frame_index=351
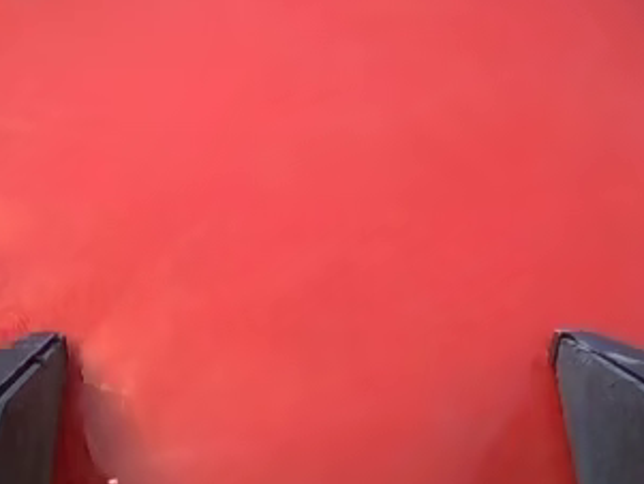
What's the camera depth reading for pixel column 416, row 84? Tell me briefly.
Close to 13.6 centimetres.
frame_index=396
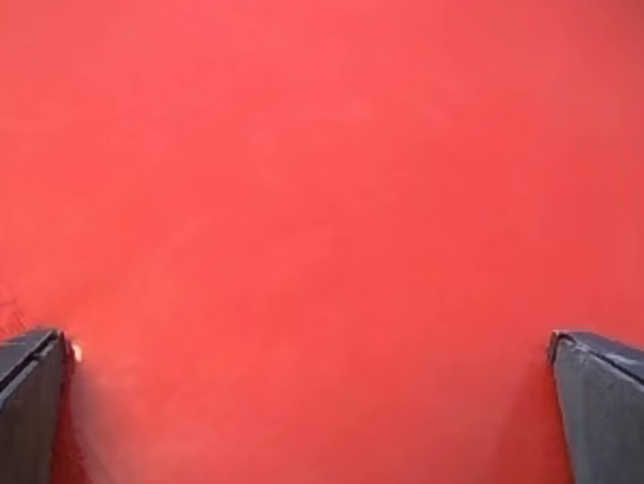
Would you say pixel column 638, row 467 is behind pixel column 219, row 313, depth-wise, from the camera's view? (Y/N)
N.
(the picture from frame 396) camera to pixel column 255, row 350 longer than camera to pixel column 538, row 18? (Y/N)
N.
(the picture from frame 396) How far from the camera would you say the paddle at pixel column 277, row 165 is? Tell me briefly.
Estimated at 12.6 centimetres.
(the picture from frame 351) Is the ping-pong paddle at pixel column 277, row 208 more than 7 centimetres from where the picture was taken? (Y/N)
Y.
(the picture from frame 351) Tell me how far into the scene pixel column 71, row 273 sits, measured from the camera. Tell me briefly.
Estimated at 11.8 centimetres.
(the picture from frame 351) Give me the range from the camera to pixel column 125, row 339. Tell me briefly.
11.6 centimetres from the camera.
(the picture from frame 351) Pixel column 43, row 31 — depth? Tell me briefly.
Depth: 13.1 centimetres.
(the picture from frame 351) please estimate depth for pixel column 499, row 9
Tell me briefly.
I'd say 14.4 centimetres.
